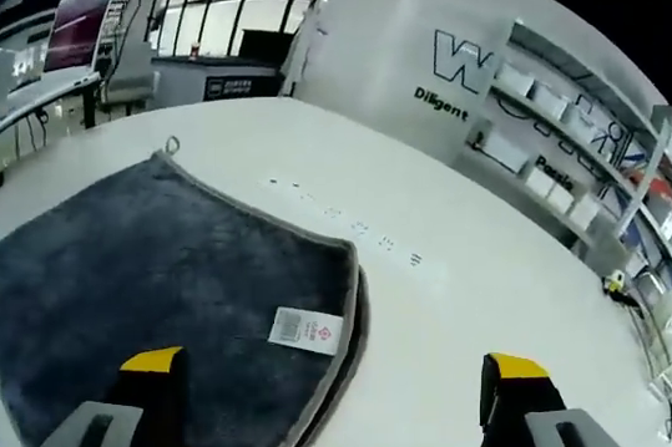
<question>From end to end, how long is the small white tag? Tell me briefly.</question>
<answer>around 5.0 centimetres</answer>
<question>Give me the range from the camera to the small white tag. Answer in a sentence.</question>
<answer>The camera is 18.6 centimetres from the small white tag.</answer>
